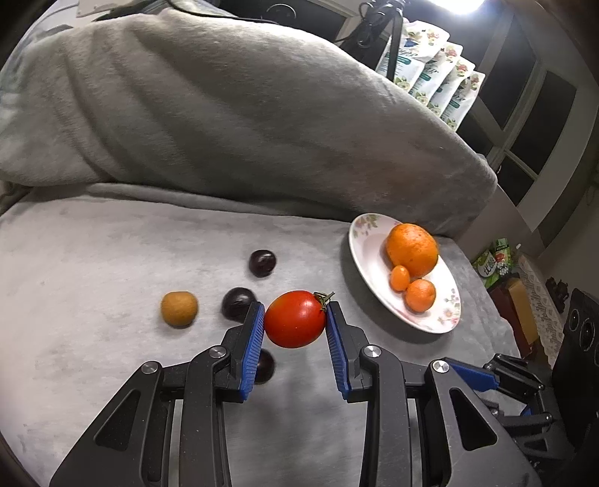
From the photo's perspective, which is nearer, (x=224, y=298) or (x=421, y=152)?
(x=224, y=298)

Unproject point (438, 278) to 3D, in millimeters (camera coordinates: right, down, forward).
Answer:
(204, 41, 280)

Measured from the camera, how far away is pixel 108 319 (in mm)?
120

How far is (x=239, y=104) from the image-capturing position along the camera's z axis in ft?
0.534

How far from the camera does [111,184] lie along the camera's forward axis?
0.184 m

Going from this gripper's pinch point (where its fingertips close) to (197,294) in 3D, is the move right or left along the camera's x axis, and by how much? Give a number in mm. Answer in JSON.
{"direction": "left", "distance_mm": 76}

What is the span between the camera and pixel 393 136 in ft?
0.729

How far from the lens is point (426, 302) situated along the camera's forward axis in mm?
220

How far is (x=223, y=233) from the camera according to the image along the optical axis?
0.218 m

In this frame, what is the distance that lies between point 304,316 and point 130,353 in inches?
4.78

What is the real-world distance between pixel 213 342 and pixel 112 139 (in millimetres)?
206

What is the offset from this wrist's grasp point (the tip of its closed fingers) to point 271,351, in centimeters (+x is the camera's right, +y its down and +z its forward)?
(-1.8, 4.1, 2.8)

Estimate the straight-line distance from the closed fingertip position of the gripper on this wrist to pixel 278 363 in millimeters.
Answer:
56

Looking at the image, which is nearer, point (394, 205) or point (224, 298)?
point (224, 298)

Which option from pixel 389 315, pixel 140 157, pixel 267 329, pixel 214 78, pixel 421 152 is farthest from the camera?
pixel 421 152

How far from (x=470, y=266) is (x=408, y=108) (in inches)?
14.55

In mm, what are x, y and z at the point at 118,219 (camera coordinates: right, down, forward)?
(-173, -29, 176)

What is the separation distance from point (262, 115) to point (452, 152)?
283 mm

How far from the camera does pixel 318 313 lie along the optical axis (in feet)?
0.376

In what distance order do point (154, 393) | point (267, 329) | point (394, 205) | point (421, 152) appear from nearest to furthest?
point (154, 393), point (267, 329), point (421, 152), point (394, 205)

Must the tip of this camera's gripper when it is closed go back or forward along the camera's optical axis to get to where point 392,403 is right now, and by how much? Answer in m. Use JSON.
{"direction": "back", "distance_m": 0.078}

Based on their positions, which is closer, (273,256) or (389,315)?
(273,256)

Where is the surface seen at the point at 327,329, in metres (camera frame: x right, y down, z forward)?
(0.016, 0.041, 0.112)

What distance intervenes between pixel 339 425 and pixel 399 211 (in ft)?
1.004

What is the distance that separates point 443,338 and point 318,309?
0.220 meters

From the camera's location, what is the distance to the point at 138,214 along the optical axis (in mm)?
191

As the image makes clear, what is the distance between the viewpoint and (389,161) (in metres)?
0.248
